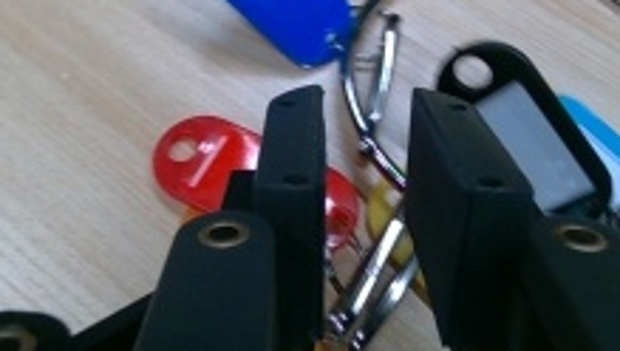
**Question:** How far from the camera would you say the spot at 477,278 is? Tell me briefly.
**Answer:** Somewhere near 7.8cm.

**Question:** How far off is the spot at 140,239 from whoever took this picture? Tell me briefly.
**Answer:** Maybe 13.2cm.

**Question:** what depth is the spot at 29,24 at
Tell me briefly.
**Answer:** Its depth is about 14.8cm.

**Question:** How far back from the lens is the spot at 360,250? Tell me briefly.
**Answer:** That's 13.2cm.

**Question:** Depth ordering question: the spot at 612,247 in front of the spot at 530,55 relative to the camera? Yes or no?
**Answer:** Yes.

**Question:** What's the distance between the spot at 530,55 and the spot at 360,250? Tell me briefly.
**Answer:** It's about 6.7cm.

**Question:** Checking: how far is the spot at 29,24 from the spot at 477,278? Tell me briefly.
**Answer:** My estimate is 12.4cm.

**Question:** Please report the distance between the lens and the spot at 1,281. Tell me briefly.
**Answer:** About 12.8cm.

